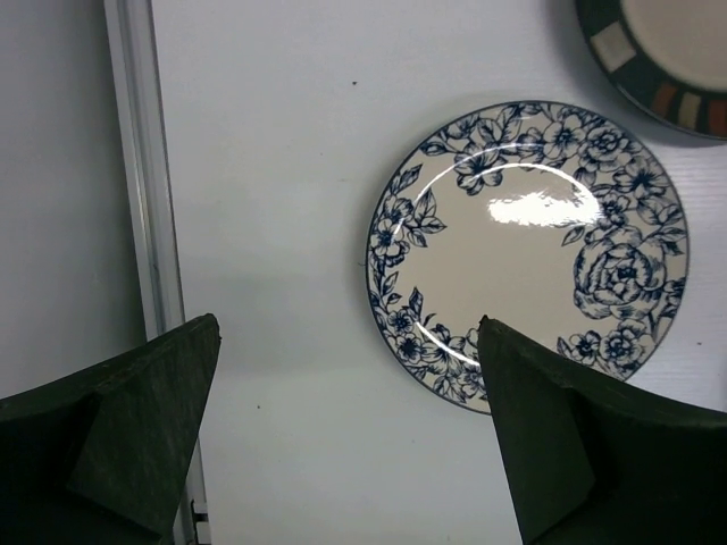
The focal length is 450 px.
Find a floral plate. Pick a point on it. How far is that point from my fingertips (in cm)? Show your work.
Where the fingertips would meet: at (347, 328), depth: about 14.9 cm
Floral plate: at (531, 216), depth: about 31.1 cm
Forward = object depth - fingertip depth = 31.1 - 14.9 = 16.2 cm
Right of the fingertips: about 12.1 cm
Down from the fingertips: about -5.8 cm
Straight-line distance = sqrt(forward^2 + right^2 + down^2) = sqrt(16.2^2 + 12.1^2 + (-5.8)^2) = 21.0 cm
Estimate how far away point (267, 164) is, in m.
0.32
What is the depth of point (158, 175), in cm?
32.9
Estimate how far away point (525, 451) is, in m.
0.11
